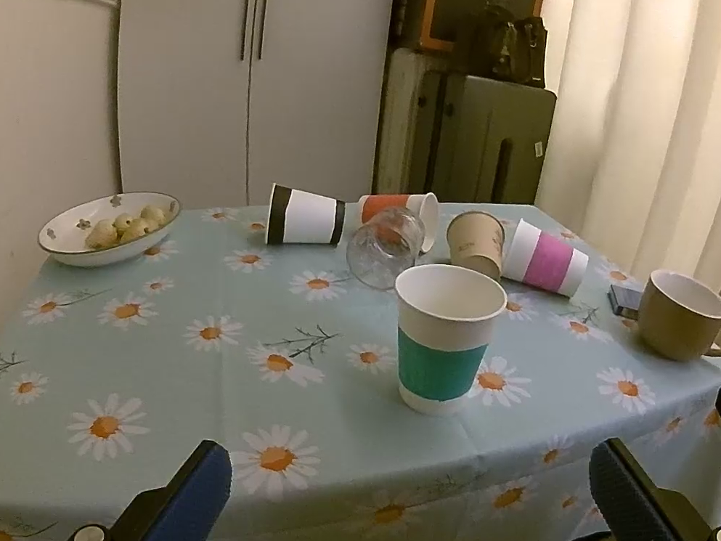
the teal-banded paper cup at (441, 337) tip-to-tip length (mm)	109
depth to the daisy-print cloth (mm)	278
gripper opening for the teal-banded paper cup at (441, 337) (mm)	61
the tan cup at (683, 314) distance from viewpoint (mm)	387
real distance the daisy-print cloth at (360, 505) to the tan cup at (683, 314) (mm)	346
